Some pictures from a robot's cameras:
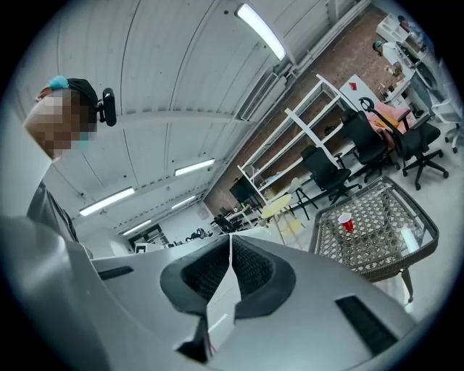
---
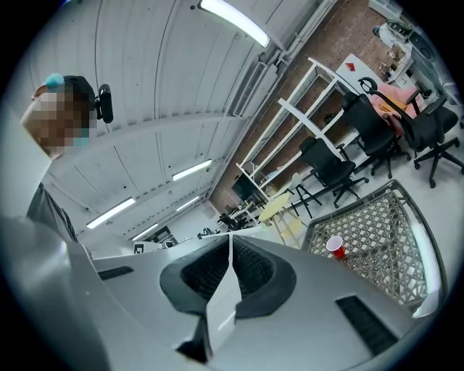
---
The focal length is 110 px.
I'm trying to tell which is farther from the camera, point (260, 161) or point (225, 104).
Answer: Point (260, 161) is further.
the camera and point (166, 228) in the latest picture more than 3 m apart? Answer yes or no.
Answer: yes
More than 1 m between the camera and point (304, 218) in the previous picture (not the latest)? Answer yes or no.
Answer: yes
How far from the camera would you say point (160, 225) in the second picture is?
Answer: Looks like 4.55 m.
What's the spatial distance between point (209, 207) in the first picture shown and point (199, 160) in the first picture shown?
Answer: Somewhere around 3.15 m.
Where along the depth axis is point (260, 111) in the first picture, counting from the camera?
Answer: That's 2.48 m.
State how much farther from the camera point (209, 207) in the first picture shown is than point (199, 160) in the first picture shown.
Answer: 2.39 m behind.
